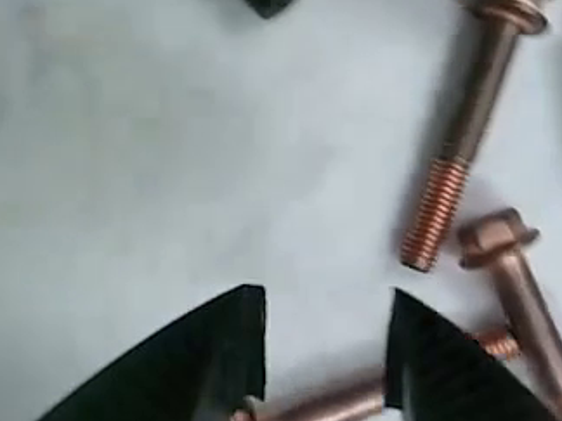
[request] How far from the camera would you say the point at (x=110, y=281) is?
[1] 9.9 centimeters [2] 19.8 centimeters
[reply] 2
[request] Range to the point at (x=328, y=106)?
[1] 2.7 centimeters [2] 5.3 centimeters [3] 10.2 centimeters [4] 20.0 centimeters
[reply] 4
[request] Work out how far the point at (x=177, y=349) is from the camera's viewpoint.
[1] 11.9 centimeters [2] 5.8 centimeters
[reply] 1
